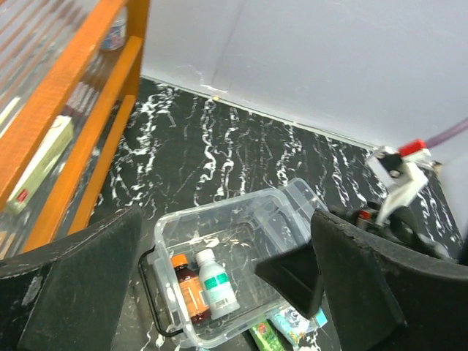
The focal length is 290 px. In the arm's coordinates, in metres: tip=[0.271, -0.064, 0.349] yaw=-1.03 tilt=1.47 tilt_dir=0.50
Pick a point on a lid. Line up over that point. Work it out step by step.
Lid: at (205, 255)
Where the gripper would land: (144, 312)
Offset right in the image: about 0.076 m
Offset up in the image: about 0.082 m
Image right, in the arm's axes = (cos(yaw), sin(yaw)) = (cos(-1.03), sin(-1.03)) = (0.515, -0.857)
Image up, in the arm's axes = (-sin(yaw), cos(yaw)) = (0.857, 0.515)
Move = offset right * image right + offset up * image up = 0.076 * (0.515, -0.857) + 0.082 * (0.857, 0.515) = (0.109, -0.023) m
Target = tip + move = (0.271, -0.064) + (0.109, -0.023) = (0.380, -0.087) m
Length of the move = sqrt(0.109^2 + (-0.023)^2) = 0.111 m
Lined up before the move (within 0.02 m)? 0.111 >= 0.02, so no
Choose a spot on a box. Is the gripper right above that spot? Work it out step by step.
Box: at (59, 135)
Where the gripper would land: (144, 312)
Offset right in the image: about -0.136 m
Offset up in the image: about 0.139 m
Image right, in the arm's axes = (cos(yaw), sin(yaw)) = (cos(-1.03), sin(-1.03)) = (0.515, -0.857)
Image up, in the arm's axes = (-sin(yaw), cos(yaw)) = (0.857, 0.515)
Move = offset right * image right + offset up * image up = -0.136 * (0.515, -0.857) + 0.139 * (0.857, 0.515) = (0.049, 0.188) m
Target = tip + move = (0.271, -0.064) + (0.049, 0.188) = (0.320, 0.124) m
Length of the move = sqrt(0.049^2 + 0.188^2) = 0.194 m
Lined up (within 0.02 m)? 0.194 >= 0.02, so no
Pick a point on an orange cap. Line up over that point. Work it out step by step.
Orange cap: at (178, 259)
Where the gripper would land: (144, 312)
Offset right in the image: about 0.034 m
Offset up in the image: about 0.070 m
Image right, in the arm's axes = (cos(yaw), sin(yaw)) = (cos(-1.03), sin(-1.03)) = (0.515, -0.857)
Image up, in the arm's axes = (-sin(yaw), cos(yaw)) = (0.857, 0.515)
Move = offset right * image right + offset up * image up = 0.034 * (0.515, -0.857) + 0.070 * (0.857, 0.515) = (0.077, 0.007) m
Target = tip + move = (0.271, -0.064) + (0.077, 0.007) = (0.348, -0.057) m
Length of the move = sqrt(0.077^2 + 0.007^2) = 0.077 m
Lined up before the move (within 0.02 m)? 0.077 >= 0.02, so no
